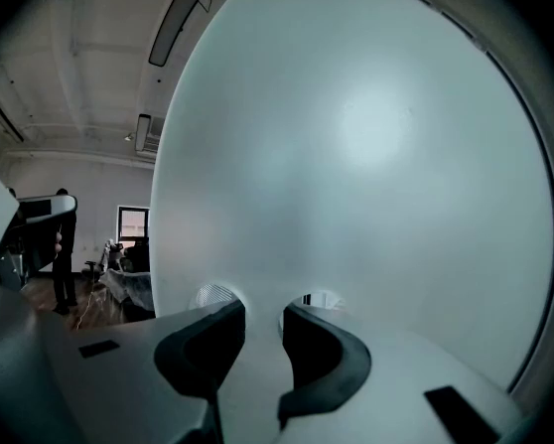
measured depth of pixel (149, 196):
3.348 m.
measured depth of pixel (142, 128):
1.736 m.
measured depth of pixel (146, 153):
2.718 m.
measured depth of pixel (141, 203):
3.170 m.
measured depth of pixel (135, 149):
2.175 m.
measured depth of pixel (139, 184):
3.116 m.
